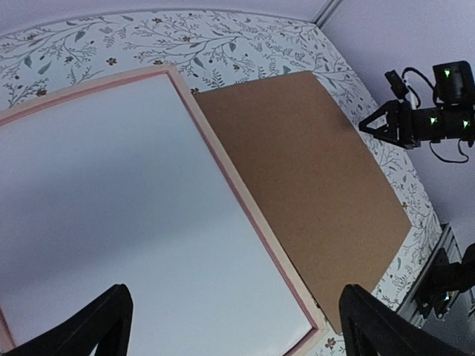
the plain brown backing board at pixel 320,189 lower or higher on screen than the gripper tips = higher
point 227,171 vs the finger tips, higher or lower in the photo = higher
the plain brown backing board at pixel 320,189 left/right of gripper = right
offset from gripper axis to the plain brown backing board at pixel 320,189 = right: 13.0 cm, down: 9.5 cm
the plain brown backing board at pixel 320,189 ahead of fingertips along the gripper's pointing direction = 26.7 cm
